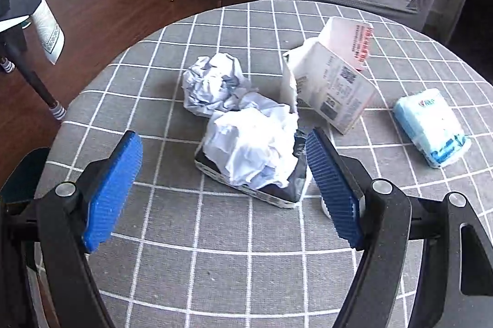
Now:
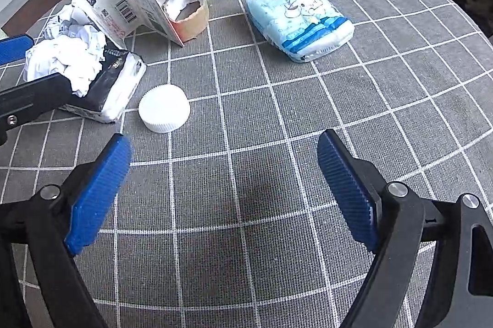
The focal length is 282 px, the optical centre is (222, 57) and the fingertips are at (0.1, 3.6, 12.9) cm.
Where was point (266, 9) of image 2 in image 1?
[419, 117]
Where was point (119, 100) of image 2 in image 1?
[304, 188]
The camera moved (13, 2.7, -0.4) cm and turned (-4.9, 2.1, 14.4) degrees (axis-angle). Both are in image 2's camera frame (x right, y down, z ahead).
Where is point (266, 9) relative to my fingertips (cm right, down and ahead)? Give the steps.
In image 1: (419, 117)
Lens distortion: too large to triangulate
Estimated depth ≈ 20.0 cm
Right of the camera = (x - centre x) * depth / focal length = (266 - 222) * 20.0 / 282 = 3.1 cm
Down from the camera = (y - centre y) * depth / focal length = (9 - 57) * 20.0 / 282 = -3.4 cm
From the fingertips = (right, down, depth) - fingertips = (3.1, -3.4, 20.0) - (0.1, 3.6, 12.9) = (3.0, -7.0, 7.1) cm
Between the fingers? no
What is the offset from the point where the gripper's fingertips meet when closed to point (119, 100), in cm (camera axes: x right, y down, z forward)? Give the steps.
In image 1: (304, 188)
Lens distortion: too large to triangulate
Estimated depth ≈ 17.2 cm
Right of the camera ≈ -6.6 cm
Down from the camera ≈ 2.8 cm
From the fingertips = (right, down, depth) - fingertips = (-6.6, 2.8, 17.2) - (0.1, 3.6, 12.9) = (-6.7, -0.8, 4.3) cm
Between the fingers? no
